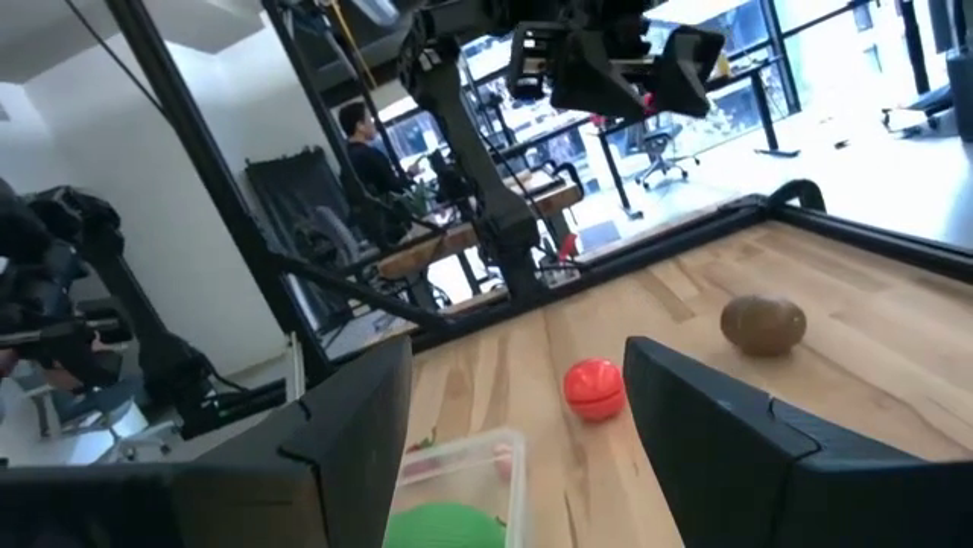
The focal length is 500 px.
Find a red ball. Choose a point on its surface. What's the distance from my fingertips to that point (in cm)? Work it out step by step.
Where the fingertips would meet: at (534, 359), depth ~ 10.9 cm
Red ball: at (595, 387), depth ~ 42.8 cm
Ahead = object depth - fingertip depth = 42.8 - 10.9 = 31.9 cm
Right of the fingertips ~ 8.4 cm
Down from the fingertips ~ 7.8 cm
Straight-line distance = sqrt(ahead**2 + right**2 + down**2) = sqrt(31.9**2 + 8.4**2 + 7.8**2) = 33.9 cm
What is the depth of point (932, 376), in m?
0.325
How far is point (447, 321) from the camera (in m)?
0.772
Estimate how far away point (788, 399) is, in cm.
35.8
